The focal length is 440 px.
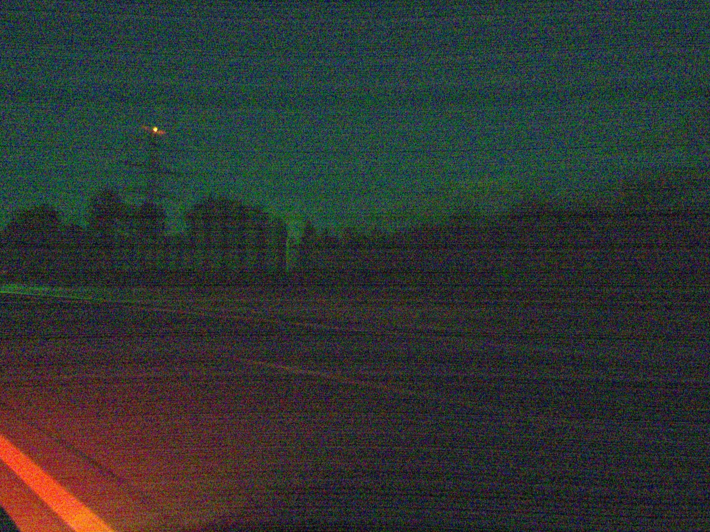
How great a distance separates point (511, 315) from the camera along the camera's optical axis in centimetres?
925

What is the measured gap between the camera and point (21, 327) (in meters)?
10.9

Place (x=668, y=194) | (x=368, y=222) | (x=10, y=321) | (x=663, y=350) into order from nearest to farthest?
(x=663, y=350) → (x=10, y=321) → (x=668, y=194) → (x=368, y=222)

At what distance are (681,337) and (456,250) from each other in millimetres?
25583

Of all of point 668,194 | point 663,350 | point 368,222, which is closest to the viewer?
point 663,350

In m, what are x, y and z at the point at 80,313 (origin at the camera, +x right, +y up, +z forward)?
(-9.37, -1.57, 14.43)

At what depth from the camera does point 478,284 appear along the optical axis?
10045mm

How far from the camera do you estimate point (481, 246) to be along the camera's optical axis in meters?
33.3

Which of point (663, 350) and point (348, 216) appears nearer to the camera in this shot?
point (663, 350)

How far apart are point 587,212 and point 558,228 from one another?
2271 millimetres

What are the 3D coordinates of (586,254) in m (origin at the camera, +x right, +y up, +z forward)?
(14.85, 0.70, 29.76)

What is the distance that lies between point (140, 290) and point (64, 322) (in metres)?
6.83

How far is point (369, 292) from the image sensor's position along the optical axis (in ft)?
37.3

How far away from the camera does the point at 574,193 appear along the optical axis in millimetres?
31121

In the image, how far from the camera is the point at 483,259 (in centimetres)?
3261

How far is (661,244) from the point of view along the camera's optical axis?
27864 millimetres

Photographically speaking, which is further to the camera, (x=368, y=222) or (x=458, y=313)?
(x=368, y=222)

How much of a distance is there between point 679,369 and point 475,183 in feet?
94.2

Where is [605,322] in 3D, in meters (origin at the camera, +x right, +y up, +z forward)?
(4.44, -0.98, 8.25)

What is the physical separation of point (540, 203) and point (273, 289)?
89.9 ft

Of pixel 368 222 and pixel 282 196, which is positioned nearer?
pixel 368 222

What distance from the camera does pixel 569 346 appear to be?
786cm

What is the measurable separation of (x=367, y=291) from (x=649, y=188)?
23807mm
